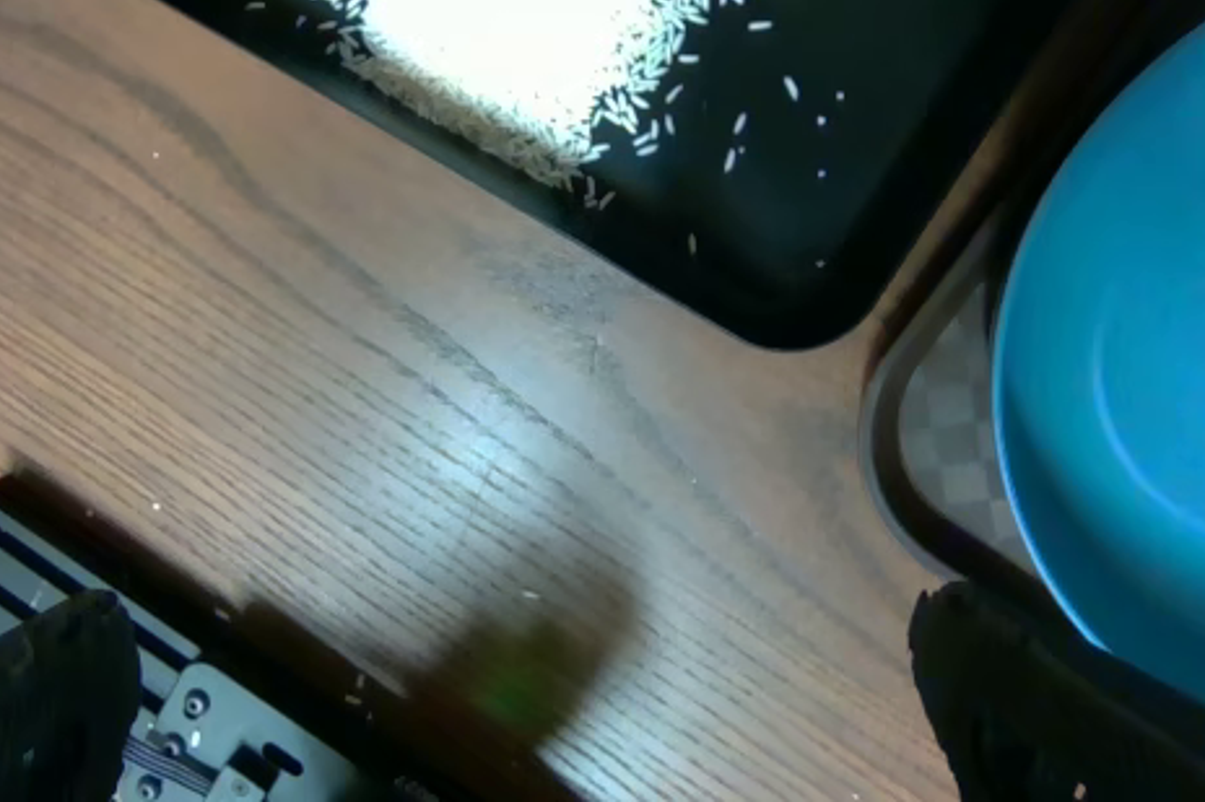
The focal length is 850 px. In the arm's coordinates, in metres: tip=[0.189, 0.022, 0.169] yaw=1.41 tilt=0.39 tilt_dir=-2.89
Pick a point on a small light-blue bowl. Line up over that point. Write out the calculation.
Small light-blue bowl: at (1167, 401)
Spot straight below the gripper: (607, 388)
Offset right in the image ≈ 0.160 m
Offset up in the image ≈ 0.004 m
Image right, in the arm's axes = (cos(yaw), sin(yaw)) = (cos(1.41), sin(1.41)) = (0.160, 0.987)
Image up, in the arm's axes = (-sin(yaw), cos(yaw)) = (-0.987, 0.160)
Move = offset right × image right + offset up × image up = 0.160 × (0.160, 0.987) + 0.004 × (-0.987, 0.160) = (0.022, 0.159) m
New position = tip + move = (0.189, 0.022) + (0.022, 0.159) = (0.211, 0.181) m
Length of the move = √(0.022² + 0.159²) = 0.161 m
Already lined up (within 0.02 m)? 0.161 ≥ 0.02, so no
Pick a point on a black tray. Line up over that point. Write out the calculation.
Black tray: at (912, 24)
Spot straight below the gripper: (607, 388)
Offset right in the image ≈ 0.086 m
Offset up in the image ≈ 0.110 m
Image right, in the arm's axes = (cos(yaw), sin(yaw)) = (cos(1.41), sin(1.41)) = (0.160, 0.987)
Image up, in the arm's axes = (-sin(yaw), cos(yaw)) = (-0.987, 0.160)
Move = offset right × image right + offset up × image up = 0.086 × (0.160, 0.987) + 0.110 × (-0.987, 0.160) = (-0.095, 0.102) m
New position = tip + move = (0.189, 0.022) + (-0.095, 0.102) = (0.094, 0.124) m
Length of the move = √((-0.095)² + 0.102²) = 0.139 m
Already lined up (within 0.02 m)? 0.139 ≥ 0.02, so no
